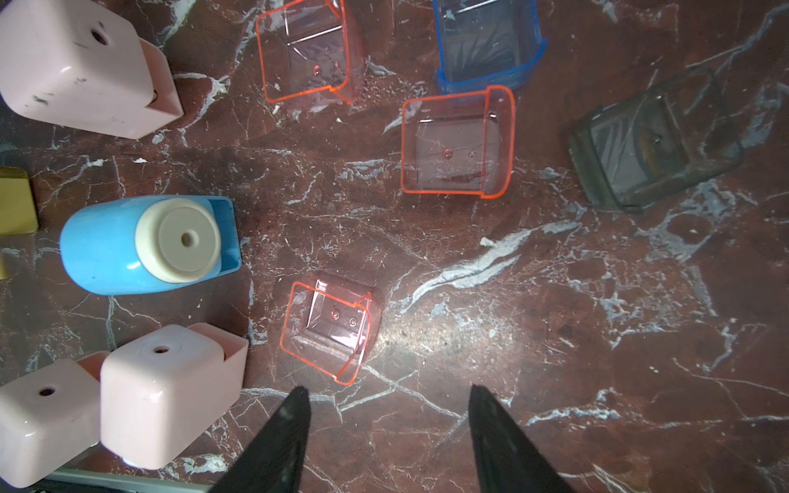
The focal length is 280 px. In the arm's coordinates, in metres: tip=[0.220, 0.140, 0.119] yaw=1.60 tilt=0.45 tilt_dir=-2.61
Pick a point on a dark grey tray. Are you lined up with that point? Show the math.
Dark grey tray: pixel (653, 141)
Spot straight below the gripper: (423, 306)
Gap right in the picture: about 0.131 m
Gap up in the picture: about 0.102 m
Picture right, in the arm's axes = (cos(yaw), sin(yaw)) = (cos(1.60), sin(1.60)) = (-0.029, 1.000)
Picture up, in the arm's axes = (-sin(yaw), cos(yaw)) = (-1.000, -0.029)
Move = gap right * picture right + gap up * picture up = 0.131 * (-0.029, 1.000) + 0.102 * (-1.000, -0.029) = (-0.106, 0.128) m
New position = tip + move = (0.220, 0.140) + (-0.106, 0.128) = (0.114, 0.268) m
Length of the move = sqrt((-0.106)^2 + 0.128^2) = 0.166 m
Lined up (within 0.02 m)? 0.166 >= 0.02, so no
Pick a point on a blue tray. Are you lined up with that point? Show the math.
Blue tray: pixel (486, 42)
Spot straight below the gripper: (423, 306)
Gap right in the picture: about 0.037 m
Gap up in the picture: about 0.162 m
Picture right, in the arm's axes = (cos(yaw), sin(yaw)) = (cos(1.60), sin(1.60)) = (-0.029, 1.000)
Picture up, in the arm's axes = (-sin(yaw), cos(yaw)) = (-1.000, -0.029)
Move = gap right * picture right + gap up * picture up = 0.037 * (-0.029, 1.000) + 0.162 * (-1.000, -0.029) = (-0.163, 0.032) m
New position = tip + move = (0.220, 0.140) + (-0.163, 0.032) = (0.057, 0.172) m
Length of the move = sqrt((-0.163)^2 + 0.032^2) = 0.166 m
Lined up (within 0.02 m)? 0.166 >= 0.02, so no
